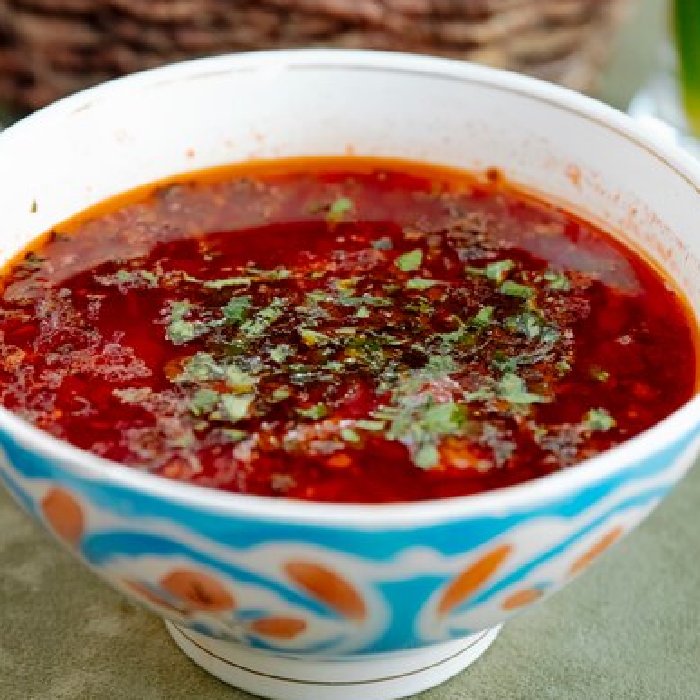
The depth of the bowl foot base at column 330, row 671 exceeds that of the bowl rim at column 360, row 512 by 5.9cm.
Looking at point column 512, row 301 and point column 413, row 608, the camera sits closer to point column 413, row 608.
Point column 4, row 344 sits 43.6cm from the camera.
